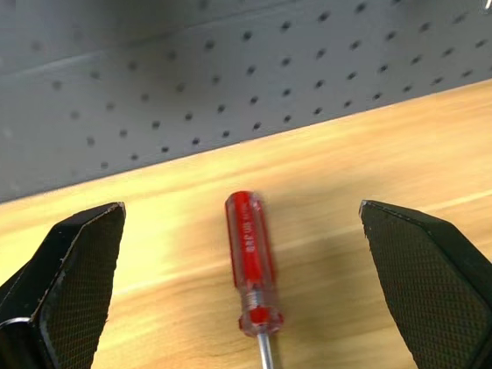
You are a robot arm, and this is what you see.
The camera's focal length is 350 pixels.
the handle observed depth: 19.3cm
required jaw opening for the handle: 2.3cm
